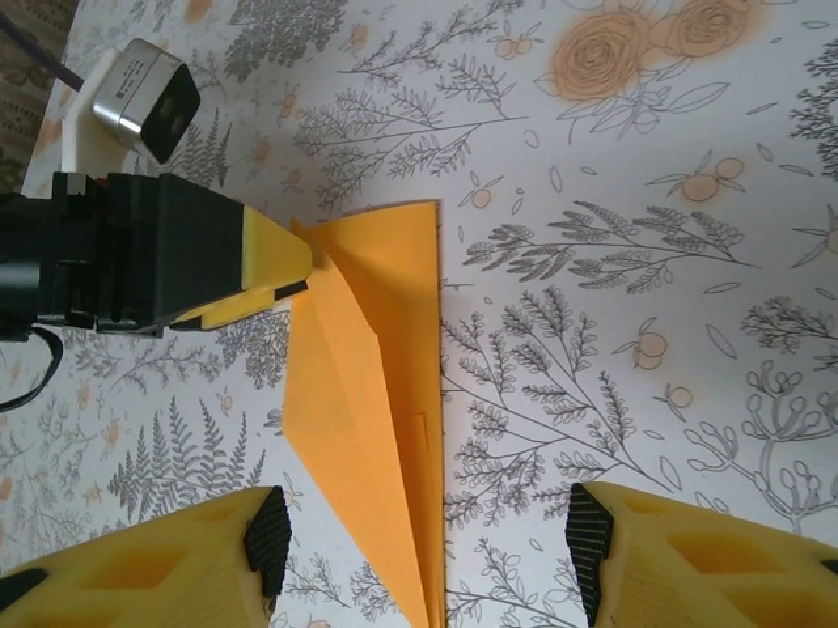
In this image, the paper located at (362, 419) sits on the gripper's left.
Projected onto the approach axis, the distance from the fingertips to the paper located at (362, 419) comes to 11.6 centimeters.
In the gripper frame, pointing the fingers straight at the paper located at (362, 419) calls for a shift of 2.7 centimeters to the left and 6.7 centimeters down.
